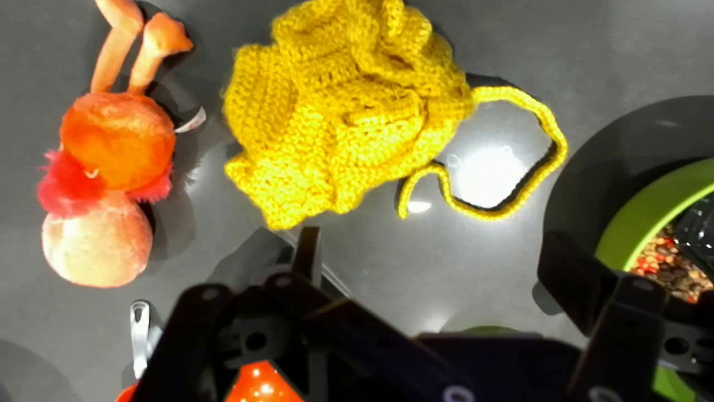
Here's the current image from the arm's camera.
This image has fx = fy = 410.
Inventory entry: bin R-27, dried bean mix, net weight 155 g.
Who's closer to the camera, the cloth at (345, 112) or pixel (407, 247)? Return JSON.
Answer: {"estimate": "cloth at (345, 112)"}
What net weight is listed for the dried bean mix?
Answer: The listed net weight is 155 g.
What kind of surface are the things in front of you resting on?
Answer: A smooth, shiny grey surface
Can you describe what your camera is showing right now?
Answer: A crumpled yellow knitted item with a long cord lies beside an orange and pink plush toy, with a green container of small mixed pieces at the right and dark gripper parts in the foreground.
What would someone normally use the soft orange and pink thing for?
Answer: It is a plush toy, normally used for playing with or cuddling.
